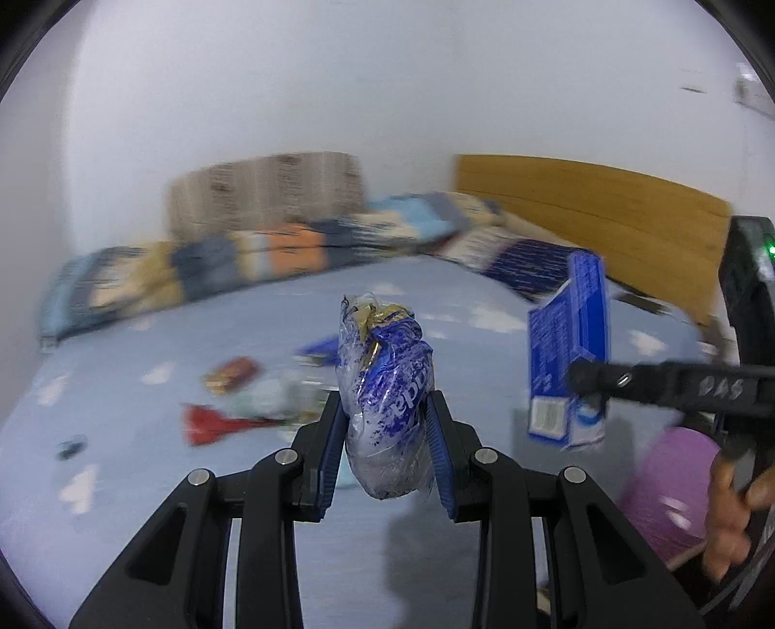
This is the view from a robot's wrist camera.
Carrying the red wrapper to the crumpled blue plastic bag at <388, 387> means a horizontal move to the right in the frame.
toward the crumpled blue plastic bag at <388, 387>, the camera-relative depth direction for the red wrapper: closer
